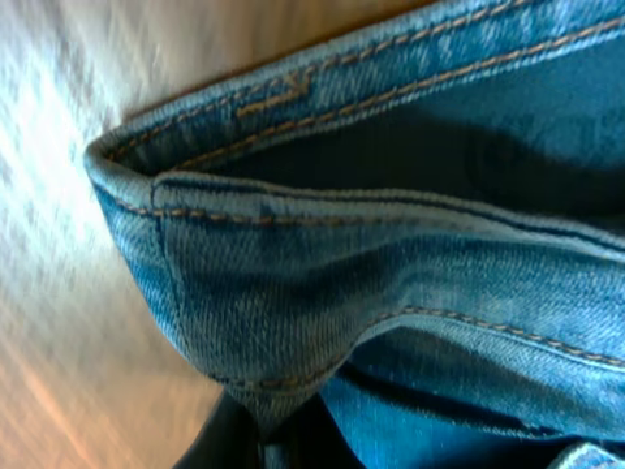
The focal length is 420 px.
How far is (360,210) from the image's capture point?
0.244 ft

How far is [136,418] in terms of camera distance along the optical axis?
0.107 metres

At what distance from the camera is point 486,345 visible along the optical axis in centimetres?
9.8

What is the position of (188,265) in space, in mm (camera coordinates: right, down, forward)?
(-21, 5, 71)

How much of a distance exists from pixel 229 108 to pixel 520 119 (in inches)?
1.87

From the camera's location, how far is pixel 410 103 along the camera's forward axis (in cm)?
7.0

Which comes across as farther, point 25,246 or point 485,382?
point 485,382

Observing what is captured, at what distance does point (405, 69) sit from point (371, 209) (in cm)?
2.3

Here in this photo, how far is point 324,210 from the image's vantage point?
0.238 feet

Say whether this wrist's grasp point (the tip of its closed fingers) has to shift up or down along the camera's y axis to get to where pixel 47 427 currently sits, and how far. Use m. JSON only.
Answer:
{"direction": "down", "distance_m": 0.018}

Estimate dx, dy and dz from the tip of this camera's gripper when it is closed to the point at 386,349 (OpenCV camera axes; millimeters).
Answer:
(26, -8, 2)

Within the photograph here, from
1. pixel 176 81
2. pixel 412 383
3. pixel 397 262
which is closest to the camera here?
pixel 176 81

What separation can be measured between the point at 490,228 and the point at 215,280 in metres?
0.051

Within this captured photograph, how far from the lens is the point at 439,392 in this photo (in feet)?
0.346

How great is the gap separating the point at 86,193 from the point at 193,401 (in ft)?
0.197

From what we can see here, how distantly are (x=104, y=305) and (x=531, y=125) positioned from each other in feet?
0.287

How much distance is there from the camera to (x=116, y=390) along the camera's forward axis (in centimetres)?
10.0

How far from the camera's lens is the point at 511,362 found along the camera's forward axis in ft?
0.329

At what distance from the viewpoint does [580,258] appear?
8.5 centimetres

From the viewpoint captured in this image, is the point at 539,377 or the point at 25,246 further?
the point at 539,377

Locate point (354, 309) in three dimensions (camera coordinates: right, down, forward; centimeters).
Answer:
(0.8, 1.4, 8.2)

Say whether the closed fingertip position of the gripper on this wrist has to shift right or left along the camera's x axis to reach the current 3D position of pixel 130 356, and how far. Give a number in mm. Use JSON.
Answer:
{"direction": "left", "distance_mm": 32}

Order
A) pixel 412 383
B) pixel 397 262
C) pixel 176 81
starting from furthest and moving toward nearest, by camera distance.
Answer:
pixel 412 383 → pixel 397 262 → pixel 176 81

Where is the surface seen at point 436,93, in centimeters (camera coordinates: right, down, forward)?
(2.0, -2.3, 7.0)

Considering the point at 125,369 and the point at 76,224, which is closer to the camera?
the point at 76,224

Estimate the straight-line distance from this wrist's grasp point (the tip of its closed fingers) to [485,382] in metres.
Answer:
0.051

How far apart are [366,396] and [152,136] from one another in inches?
3.04
